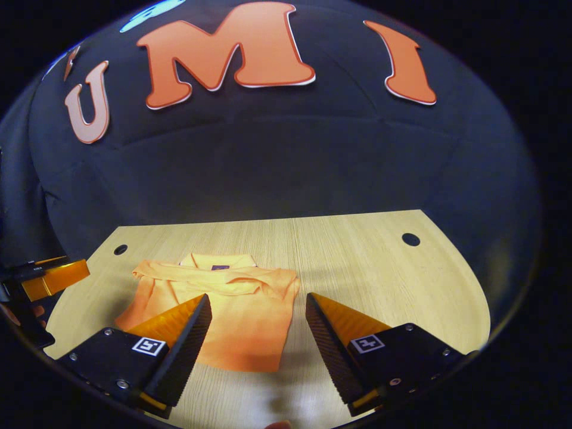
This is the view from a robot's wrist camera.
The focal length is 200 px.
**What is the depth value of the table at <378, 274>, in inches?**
The table at <378, 274> is at a depth of 13.1 in.

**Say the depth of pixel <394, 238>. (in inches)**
From the viewpoint of this photo, pixel <394, 238> is 16.7 in away.

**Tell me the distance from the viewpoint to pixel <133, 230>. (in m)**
The distance between the lens and pixel <133, 230> is 0.494 m.

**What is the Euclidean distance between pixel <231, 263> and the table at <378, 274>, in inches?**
In the real scene, pixel <231, 263> and the table at <378, 274> are separated by 11.8 in, point to point.

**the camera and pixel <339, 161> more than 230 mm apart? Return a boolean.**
true

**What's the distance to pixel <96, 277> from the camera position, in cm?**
The estimated depth of pixel <96, 277> from the camera is 29.1 cm.

